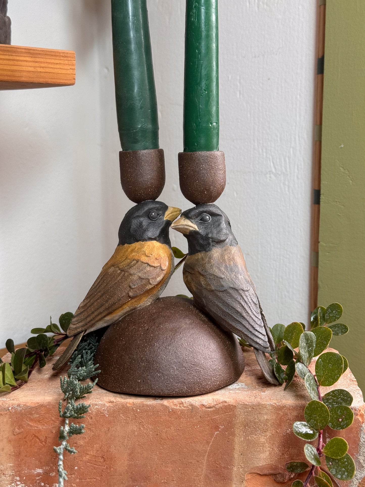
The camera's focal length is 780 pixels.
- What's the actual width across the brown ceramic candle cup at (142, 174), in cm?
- 3.0 centimetres
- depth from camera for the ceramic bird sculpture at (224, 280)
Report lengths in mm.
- 495 millimetres
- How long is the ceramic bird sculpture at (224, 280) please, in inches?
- 4.8 inches
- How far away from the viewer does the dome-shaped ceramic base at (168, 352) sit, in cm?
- 48.3 centimetres
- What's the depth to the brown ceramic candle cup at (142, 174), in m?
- 0.516 metres
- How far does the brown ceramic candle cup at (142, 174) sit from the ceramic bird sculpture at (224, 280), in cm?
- 9.0 centimetres
